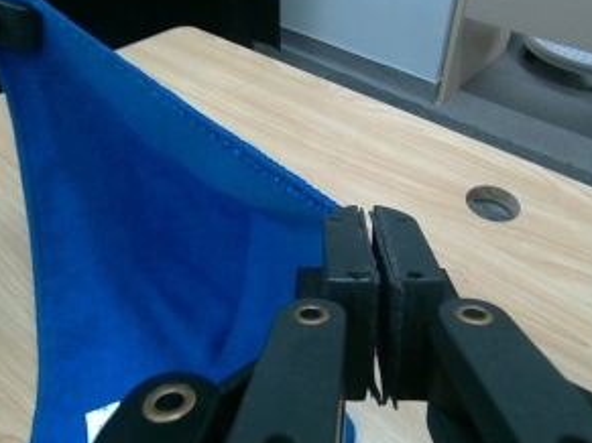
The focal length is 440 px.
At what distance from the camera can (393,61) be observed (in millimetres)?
1661

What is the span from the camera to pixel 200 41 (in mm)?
659

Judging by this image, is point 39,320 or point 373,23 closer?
point 39,320

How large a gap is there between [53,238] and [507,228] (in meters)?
0.351

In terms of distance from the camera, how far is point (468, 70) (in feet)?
5.492

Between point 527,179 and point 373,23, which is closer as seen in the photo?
point 527,179

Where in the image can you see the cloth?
(141, 246)

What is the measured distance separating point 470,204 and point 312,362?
379 millimetres

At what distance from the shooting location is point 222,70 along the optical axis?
0.594m

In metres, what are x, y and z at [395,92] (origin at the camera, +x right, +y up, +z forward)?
(0.387, 0.499, 1.676)

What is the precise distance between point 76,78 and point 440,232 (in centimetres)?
29.1

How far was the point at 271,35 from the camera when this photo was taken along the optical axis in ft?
5.638

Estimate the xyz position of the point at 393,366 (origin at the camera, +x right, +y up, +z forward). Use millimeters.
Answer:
(18, -26, 79)

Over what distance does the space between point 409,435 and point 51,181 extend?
266mm

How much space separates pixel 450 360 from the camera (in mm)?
63

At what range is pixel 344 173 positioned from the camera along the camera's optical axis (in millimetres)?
437

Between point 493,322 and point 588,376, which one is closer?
point 493,322

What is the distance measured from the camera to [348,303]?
0.257ft
